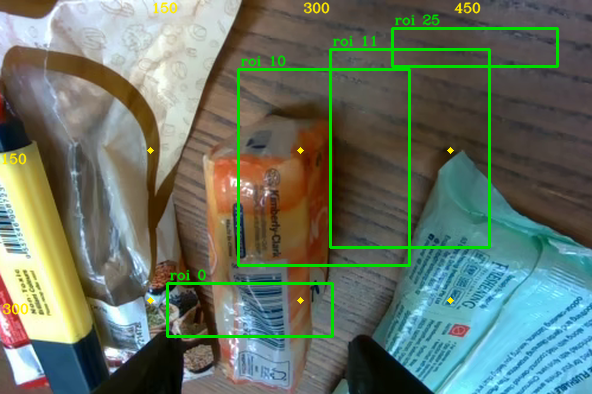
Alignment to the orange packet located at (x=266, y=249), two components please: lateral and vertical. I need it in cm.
Left 0 cm and up 2 cm
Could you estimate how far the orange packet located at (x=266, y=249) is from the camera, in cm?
10 cm
